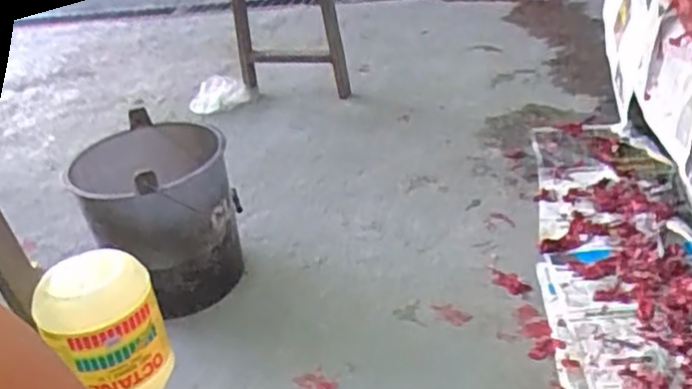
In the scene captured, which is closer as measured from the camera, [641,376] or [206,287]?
[641,376]

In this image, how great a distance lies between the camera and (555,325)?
1.20 m

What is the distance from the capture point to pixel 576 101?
73.67 inches

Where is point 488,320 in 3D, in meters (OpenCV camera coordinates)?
(0.242, 0.215, 1.219)

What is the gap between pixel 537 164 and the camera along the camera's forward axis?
161.6 cm

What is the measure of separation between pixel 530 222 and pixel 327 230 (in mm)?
424

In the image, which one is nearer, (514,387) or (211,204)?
(514,387)

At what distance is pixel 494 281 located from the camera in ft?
4.33

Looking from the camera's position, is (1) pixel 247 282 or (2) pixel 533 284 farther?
(1) pixel 247 282

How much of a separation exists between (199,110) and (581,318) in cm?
138.4

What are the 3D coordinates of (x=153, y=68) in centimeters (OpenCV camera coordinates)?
(-71.7, -46.9, 266.3)

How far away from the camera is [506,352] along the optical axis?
116.6 centimetres

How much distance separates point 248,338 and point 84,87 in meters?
1.60

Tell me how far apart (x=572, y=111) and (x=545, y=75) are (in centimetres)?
23.7

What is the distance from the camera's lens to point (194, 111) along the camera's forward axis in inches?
86.55

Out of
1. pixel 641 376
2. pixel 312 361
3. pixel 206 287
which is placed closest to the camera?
pixel 641 376

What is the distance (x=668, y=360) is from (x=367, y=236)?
0.62 metres

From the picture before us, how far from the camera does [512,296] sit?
1273 millimetres

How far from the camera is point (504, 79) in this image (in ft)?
7.19

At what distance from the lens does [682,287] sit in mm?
1216

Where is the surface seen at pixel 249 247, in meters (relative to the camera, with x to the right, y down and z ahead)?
(-0.203, 0.113, 1.513)

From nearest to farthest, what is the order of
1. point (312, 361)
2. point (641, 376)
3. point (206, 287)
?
point (641, 376) < point (312, 361) < point (206, 287)

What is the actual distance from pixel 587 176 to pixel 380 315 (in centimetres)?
60.2
